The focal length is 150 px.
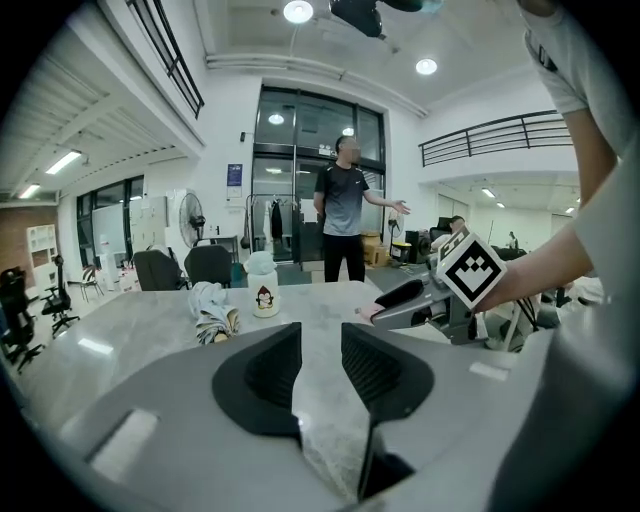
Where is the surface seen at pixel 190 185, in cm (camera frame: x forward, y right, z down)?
(221.7, -255.2, -129.0)

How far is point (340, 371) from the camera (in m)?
0.24

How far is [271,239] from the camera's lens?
2811 mm

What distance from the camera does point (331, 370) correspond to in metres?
0.24

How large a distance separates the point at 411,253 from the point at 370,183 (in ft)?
7.29

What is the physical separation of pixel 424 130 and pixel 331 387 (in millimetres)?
6163

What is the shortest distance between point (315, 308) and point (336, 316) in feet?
0.25

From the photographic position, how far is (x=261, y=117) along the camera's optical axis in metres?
2.64

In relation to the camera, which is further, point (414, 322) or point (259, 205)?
point (259, 205)

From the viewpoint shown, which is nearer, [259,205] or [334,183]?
[334,183]

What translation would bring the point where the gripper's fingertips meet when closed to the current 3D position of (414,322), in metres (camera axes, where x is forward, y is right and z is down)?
(0.066, 0.117, 0.043)

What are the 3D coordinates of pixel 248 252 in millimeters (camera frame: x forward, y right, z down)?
(2856, -1490, 10)

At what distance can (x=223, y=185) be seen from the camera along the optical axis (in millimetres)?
2461

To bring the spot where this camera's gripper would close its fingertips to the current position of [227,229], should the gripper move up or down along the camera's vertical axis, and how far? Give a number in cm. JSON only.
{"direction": "up", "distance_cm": 49.4}

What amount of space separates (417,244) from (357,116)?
3.88m

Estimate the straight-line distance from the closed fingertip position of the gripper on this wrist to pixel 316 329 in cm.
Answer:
29.7

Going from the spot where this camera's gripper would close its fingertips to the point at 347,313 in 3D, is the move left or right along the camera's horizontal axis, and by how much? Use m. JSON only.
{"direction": "right", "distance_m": 0.068}

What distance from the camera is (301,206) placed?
337.2 centimetres

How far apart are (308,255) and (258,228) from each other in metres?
1.32

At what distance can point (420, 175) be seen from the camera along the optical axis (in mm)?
3945

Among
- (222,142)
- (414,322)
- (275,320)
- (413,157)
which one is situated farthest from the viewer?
(413,157)

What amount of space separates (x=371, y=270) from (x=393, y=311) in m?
3.00

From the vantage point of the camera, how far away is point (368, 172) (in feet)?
12.39

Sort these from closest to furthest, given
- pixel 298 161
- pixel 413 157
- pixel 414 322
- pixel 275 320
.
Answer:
pixel 414 322 → pixel 275 320 → pixel 298 161 → pixel 413 157

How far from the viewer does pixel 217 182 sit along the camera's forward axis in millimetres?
2407

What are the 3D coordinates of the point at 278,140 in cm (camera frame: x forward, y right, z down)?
(289.3, -99.8, -253.9)

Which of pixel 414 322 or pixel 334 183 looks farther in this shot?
pixel 334 183
